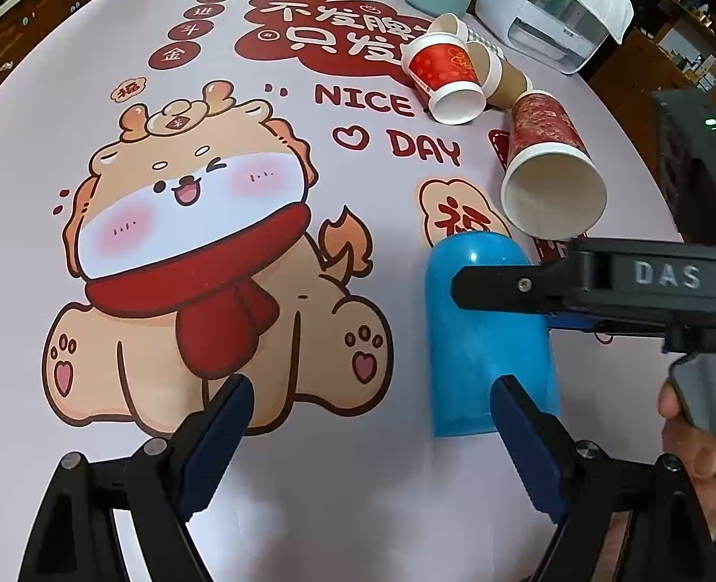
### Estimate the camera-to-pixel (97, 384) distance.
0.135 m

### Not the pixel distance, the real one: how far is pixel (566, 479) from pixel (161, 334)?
0.185 m

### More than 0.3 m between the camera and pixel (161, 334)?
No

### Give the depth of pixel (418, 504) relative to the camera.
0.157 m

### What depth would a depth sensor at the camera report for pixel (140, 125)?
0.201 m

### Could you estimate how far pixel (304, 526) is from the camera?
0.139 m

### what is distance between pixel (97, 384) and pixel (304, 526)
0.134 m

